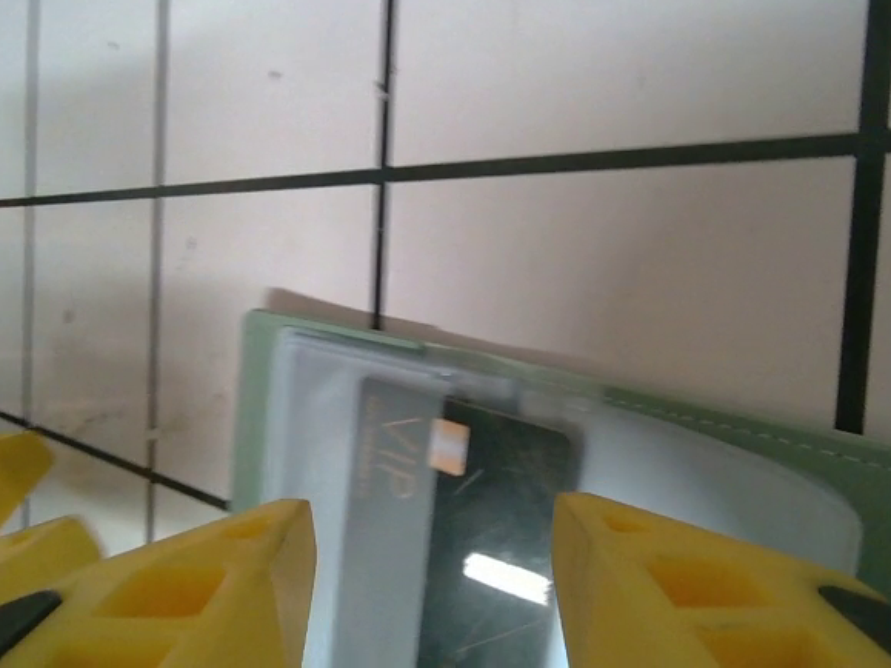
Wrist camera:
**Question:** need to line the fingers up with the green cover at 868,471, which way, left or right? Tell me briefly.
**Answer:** Right, no doubt.

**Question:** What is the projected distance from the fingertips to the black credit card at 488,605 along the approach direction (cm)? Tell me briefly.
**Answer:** Estimated 2.1 centimetres.

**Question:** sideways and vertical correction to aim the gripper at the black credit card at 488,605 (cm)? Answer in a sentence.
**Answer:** The offset is 1.3 centimetres to the right and 4.6 centimetres down.

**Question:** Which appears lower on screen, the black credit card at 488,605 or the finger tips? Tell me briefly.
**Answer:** The black credit card at 488,605 is lower in the shot.

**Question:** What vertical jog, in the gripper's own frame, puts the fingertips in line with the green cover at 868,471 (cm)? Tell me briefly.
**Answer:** 0.6 centimetres up relative to the gripper axis.

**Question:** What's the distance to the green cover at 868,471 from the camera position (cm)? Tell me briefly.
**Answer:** Roughly 9.6 centimetres from the viewpoint.

